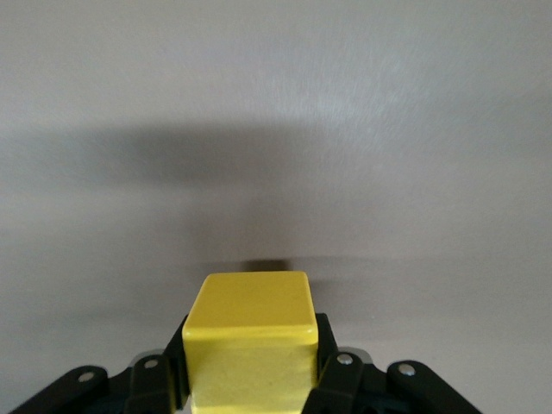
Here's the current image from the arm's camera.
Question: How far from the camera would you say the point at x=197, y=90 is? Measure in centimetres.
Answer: Depth: 16.3 cm.

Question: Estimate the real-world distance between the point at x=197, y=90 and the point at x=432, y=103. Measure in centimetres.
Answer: That's roughly 11.7 cm.

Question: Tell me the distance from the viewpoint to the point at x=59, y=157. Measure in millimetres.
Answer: That's 169 mm.

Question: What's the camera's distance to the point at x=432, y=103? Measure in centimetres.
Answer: Its depth is about 16.6 cm.

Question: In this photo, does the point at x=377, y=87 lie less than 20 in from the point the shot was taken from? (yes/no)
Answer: Yes.

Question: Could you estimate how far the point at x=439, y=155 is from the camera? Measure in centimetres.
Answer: Its depth is about 17.2 cm.

